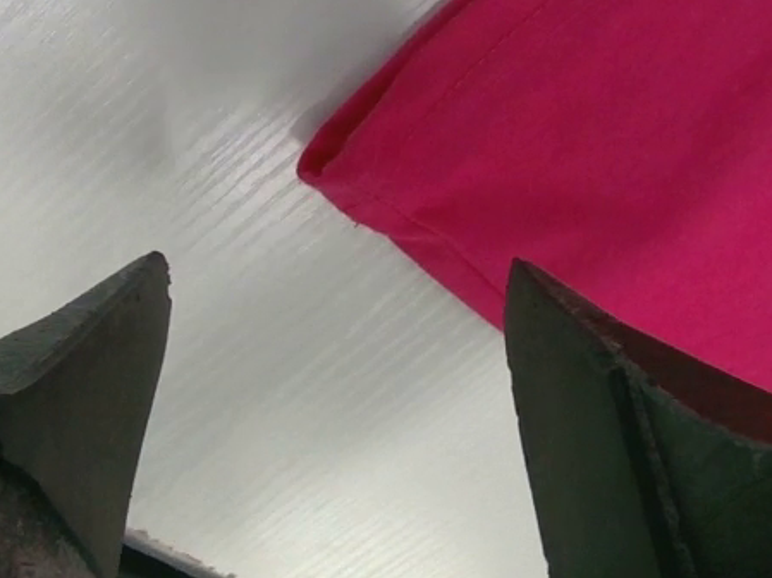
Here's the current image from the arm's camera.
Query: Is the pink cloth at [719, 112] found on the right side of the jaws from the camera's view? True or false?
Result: True
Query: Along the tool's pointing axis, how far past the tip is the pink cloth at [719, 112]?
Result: Estimated 0.047 meters.
